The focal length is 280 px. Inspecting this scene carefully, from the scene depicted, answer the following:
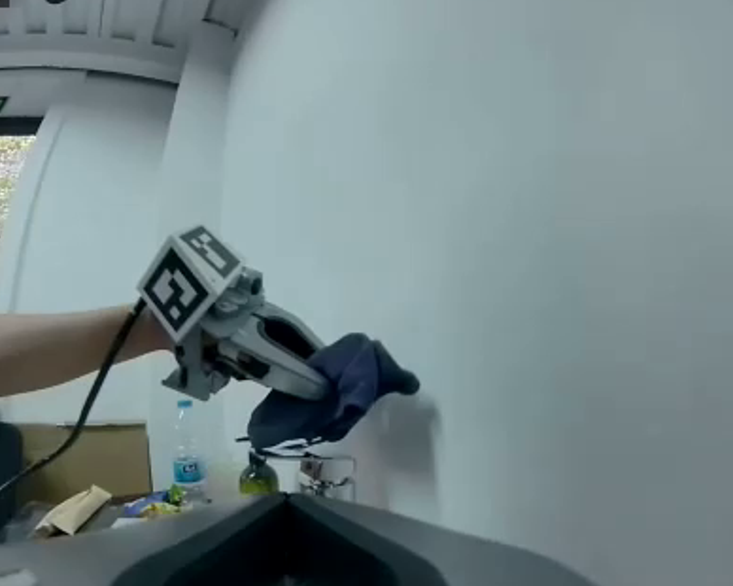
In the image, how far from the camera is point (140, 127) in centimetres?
103.1

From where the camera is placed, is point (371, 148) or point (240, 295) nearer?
point (240, 295)

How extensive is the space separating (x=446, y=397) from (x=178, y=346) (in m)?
0.239

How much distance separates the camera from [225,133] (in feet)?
3.077

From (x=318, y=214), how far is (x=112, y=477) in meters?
0.978

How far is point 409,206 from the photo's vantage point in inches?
12.07

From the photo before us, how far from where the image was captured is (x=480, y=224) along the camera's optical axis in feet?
0.810

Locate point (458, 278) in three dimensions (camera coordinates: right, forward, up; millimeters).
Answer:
(79, 256, 13)

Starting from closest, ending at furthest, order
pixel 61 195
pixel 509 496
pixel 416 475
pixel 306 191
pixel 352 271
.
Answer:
pixel 509 496 → pixel 416 475 → pixel 352 271 → pixel 306 191 → pixel 61 195

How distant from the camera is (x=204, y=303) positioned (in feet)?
0.624

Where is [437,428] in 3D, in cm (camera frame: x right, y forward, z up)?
(6.7, 23.9, -11.6)

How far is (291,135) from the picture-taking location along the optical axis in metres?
0.533

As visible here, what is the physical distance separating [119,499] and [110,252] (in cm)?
86.9

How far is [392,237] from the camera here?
31.8 cm

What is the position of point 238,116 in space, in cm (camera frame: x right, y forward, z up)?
(-37.9, 84.0, 60.5)

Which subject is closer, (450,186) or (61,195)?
(450,186)

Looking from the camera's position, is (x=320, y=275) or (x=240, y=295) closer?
(x=240, y=295)

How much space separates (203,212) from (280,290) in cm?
51.8

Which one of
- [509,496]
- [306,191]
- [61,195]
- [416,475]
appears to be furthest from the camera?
[61,195]

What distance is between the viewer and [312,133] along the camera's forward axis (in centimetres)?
47.5

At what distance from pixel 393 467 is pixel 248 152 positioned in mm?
800

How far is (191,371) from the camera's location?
0.218 metres

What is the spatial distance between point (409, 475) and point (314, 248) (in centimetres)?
32.3
